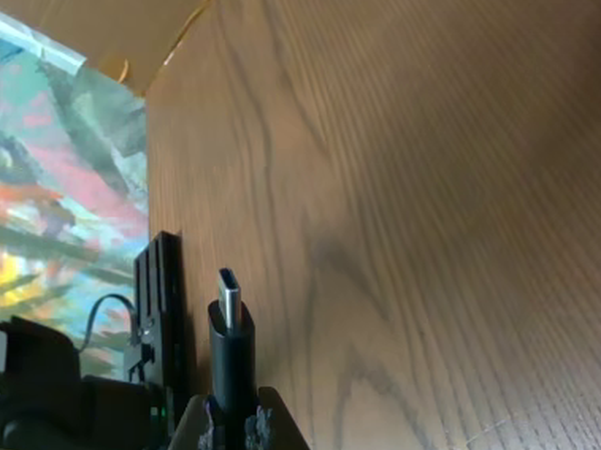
Between point [332, 76] and point [146, 289], the lens is nearest to point [332, 76].
Between point [146, 238] and point [146, 289], the distance is 57cm.
Point [146, 238] has a depth from the camera of 106cm.
